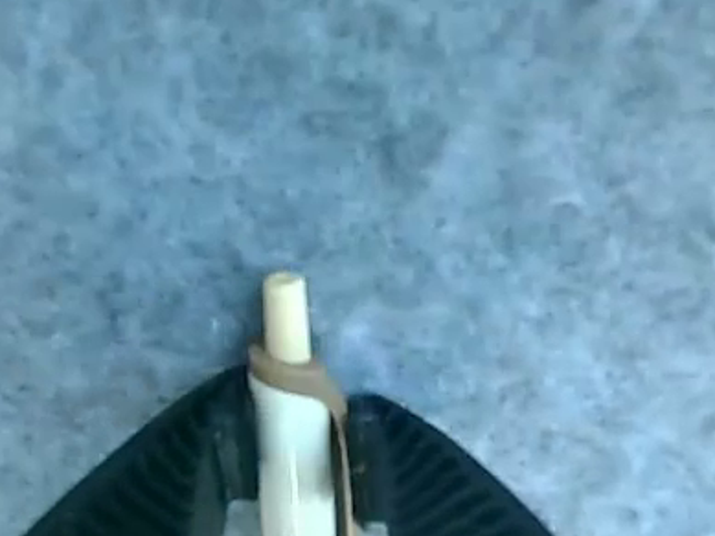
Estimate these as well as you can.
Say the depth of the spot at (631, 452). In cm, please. 12.0
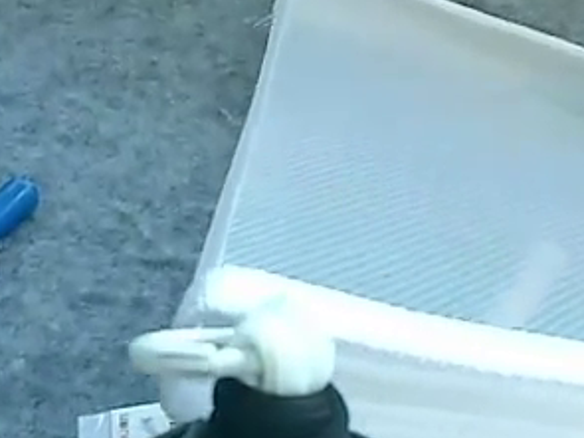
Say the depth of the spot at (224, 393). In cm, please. 11.3
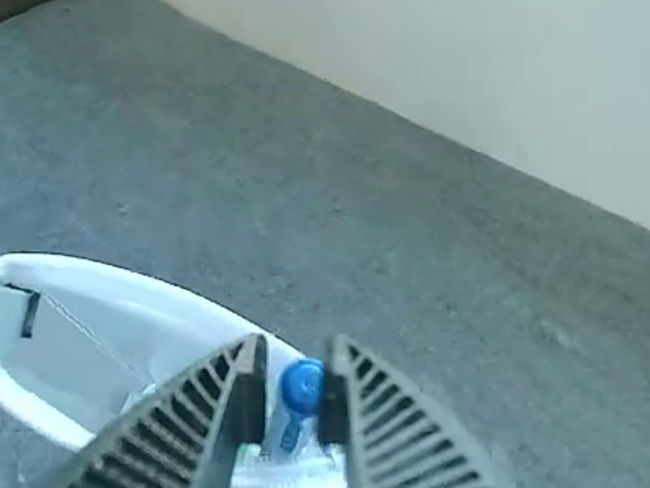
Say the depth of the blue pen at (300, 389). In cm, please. 12.4
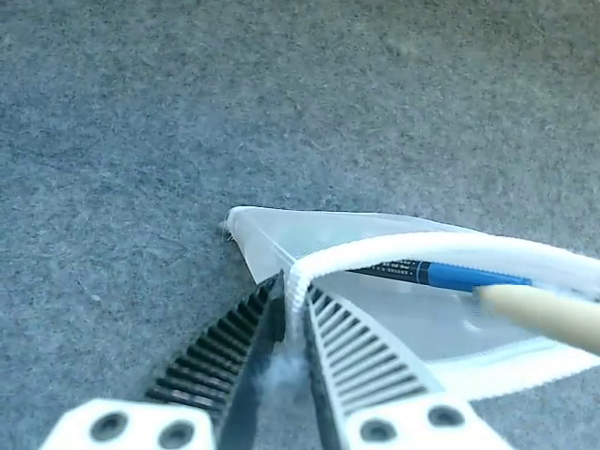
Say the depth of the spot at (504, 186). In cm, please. 36.8
